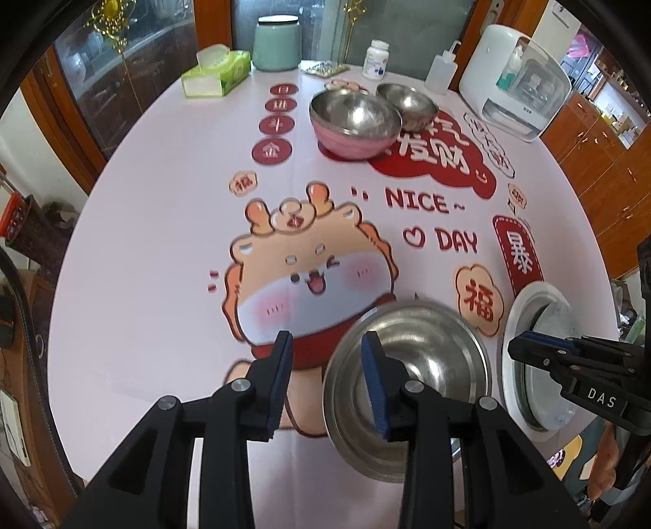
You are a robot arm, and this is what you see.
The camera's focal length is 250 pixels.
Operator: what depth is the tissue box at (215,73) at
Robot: I'd estimate 31.3 centimeters.
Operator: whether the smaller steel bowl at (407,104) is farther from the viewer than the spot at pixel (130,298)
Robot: yes
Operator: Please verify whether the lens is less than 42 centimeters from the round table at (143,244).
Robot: yes
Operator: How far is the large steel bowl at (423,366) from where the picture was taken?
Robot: Maybe 21.6 centimeters.
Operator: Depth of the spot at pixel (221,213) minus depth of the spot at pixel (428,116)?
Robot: -4.8 centimeters.
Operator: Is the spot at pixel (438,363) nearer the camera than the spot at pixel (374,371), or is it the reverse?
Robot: The spot at pixel (374,371), it seems.
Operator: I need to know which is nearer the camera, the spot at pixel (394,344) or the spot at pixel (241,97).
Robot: the spot at pixel (394,344)
